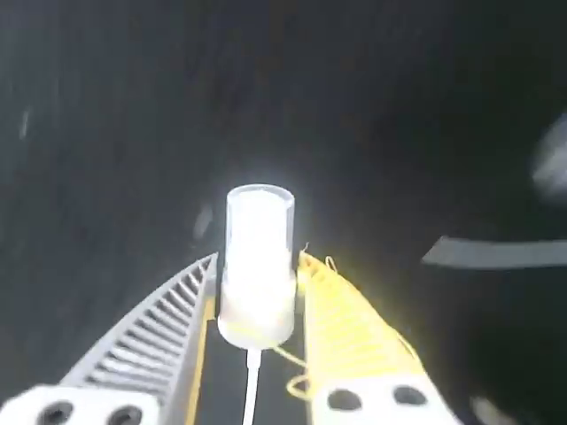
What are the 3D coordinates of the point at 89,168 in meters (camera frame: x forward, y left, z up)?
(0.298, 0.136, 0.029)

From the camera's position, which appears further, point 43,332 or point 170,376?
point 43,332

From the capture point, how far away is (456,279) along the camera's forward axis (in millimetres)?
240

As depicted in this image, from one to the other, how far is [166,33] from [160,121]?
0.205 feet

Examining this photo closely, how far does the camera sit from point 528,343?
9.06 inches

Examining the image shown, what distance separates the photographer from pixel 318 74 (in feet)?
0.855

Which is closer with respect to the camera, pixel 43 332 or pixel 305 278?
pixel 305 278

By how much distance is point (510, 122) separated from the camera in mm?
235

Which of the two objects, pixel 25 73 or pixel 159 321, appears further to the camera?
pixel 25 73

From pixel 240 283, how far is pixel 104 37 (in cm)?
25.8

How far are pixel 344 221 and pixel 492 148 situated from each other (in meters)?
0.096

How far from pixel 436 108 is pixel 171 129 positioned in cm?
17.5

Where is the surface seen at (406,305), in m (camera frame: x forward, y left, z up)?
(0.246, -0.081, -0.059)

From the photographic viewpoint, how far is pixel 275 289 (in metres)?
0.119

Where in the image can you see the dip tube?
[252,390]

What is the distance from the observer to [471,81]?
0.240 metres

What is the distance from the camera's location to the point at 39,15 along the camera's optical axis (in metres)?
0.310

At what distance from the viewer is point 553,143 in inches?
9.05
